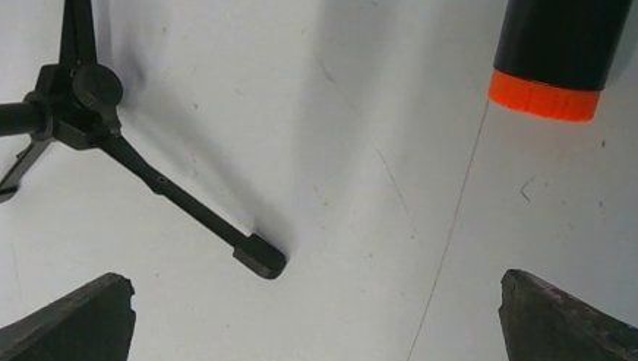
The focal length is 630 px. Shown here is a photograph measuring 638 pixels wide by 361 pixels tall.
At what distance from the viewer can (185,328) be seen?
0.322 meters

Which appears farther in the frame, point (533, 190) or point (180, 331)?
point (180, 331)

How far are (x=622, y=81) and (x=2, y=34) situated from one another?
32.5cm

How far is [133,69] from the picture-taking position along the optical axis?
0.309m

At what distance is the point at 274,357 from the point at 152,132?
0.406ft

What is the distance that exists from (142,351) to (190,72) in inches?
6.25

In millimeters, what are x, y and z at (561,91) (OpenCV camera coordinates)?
(68, -25, 178)

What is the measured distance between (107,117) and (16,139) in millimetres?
110

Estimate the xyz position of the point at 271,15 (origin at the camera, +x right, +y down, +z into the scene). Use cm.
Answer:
(-1.9, -6.7, 26.1)

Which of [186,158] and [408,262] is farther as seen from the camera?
[186,158]

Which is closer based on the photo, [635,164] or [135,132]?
[635,164]

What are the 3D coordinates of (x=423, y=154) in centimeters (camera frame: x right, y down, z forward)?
(3.9, -1.0, 23.5)

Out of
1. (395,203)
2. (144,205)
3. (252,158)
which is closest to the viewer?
(395,203)

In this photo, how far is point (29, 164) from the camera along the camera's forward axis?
34.5 cm

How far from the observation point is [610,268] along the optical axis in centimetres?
20.6

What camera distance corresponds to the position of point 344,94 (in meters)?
0.249

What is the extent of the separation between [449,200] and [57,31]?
229 millimetres

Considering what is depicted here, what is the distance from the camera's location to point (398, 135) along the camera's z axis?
23.9cm

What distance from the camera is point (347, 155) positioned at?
0.253 m

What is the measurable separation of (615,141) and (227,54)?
0.160 metres

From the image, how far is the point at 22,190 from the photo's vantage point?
1.239 feet

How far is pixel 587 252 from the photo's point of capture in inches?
8.24

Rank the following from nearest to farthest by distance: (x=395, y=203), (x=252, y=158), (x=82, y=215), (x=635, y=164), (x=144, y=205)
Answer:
(x=635, y=164)
(x=395, y=203)
(x=252, y=158)
(x=144, y=205)
(x=82, y=215)
